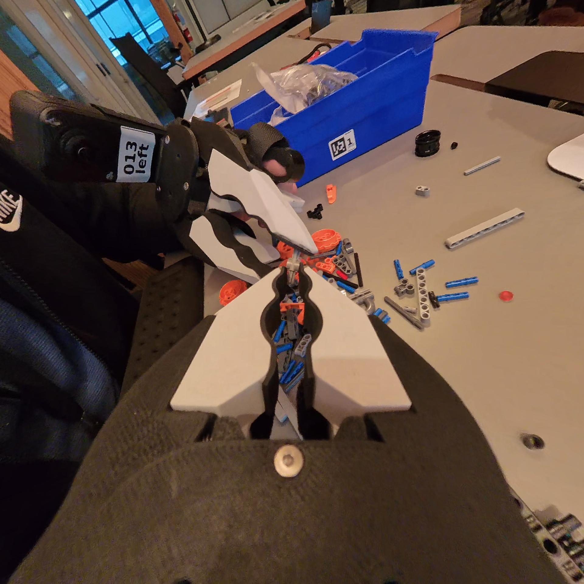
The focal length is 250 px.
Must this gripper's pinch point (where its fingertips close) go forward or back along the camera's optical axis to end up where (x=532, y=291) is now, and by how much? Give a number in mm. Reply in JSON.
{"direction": "forward", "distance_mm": 42}

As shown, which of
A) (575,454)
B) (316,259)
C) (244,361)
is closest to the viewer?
(244,361)

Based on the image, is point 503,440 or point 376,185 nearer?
point 503,440

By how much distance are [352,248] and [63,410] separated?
323 millimetres

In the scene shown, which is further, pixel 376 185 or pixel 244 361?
pixel 376 185

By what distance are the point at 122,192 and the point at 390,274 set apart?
0.384 metres

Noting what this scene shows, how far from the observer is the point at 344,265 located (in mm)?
272

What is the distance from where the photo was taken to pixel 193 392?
0.218ft

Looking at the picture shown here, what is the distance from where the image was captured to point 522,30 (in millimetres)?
437

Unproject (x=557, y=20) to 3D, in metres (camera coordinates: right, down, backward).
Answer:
(1.460, -1.495, -1.348)

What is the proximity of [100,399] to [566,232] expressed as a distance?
46.6 cm

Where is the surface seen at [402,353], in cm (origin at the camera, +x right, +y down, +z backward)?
(3.5, 2.0, -7.9)

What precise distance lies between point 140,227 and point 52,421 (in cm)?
25.9

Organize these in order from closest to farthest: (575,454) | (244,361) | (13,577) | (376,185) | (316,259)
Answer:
(13,577) → (244,361) → (575,454) → (316,259) → (376,185)

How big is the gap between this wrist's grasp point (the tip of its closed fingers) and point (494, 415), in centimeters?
16.4

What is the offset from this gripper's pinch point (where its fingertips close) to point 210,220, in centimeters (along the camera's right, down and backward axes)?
(-6.2, -3.9, -3.2)

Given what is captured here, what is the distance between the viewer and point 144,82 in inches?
195.64

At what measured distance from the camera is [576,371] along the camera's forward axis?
0.158 meters

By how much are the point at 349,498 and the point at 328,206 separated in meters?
0.353

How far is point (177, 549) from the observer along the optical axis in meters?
0.039

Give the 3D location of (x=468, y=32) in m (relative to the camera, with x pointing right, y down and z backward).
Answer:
(0.372, -0.548, -0.516)

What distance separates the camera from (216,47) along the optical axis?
1.591 meters

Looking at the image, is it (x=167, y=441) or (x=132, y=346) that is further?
(x=132, y=346)

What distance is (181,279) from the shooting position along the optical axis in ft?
1.153

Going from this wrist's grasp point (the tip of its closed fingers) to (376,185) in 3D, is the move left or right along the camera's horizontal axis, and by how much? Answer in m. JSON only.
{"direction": "right", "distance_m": 0.118}

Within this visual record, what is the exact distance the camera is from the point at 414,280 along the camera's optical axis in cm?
23.7

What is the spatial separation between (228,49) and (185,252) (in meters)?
1.566
